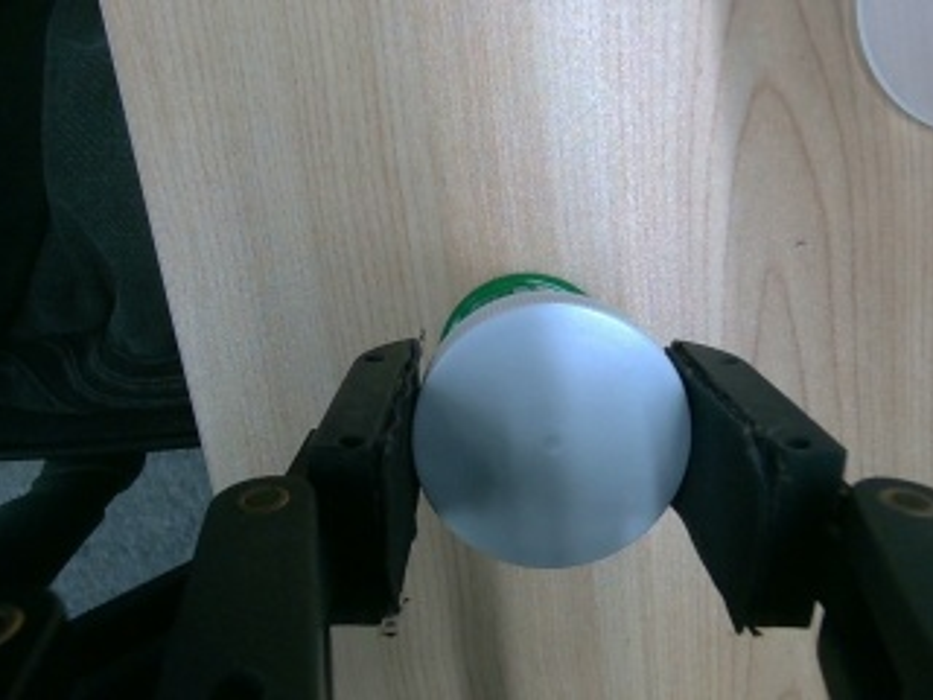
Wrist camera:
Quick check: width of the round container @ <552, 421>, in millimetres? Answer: Roughly 39 mm.
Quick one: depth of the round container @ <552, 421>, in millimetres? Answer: Approximately 86 mm.
